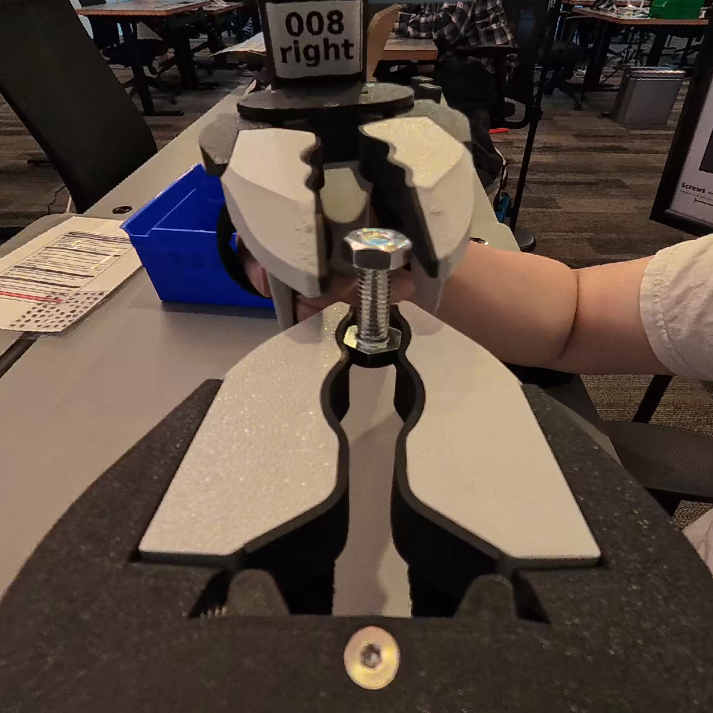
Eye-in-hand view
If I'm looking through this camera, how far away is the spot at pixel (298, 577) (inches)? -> 2.9 in.
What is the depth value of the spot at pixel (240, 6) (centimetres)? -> 447.2 cm.
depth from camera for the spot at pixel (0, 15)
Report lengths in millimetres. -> 963 mm.
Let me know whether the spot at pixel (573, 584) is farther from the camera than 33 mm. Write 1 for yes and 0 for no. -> 1
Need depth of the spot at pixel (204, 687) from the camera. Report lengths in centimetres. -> 4.9 cm.
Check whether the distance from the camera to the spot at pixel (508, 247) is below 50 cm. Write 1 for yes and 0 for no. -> 0
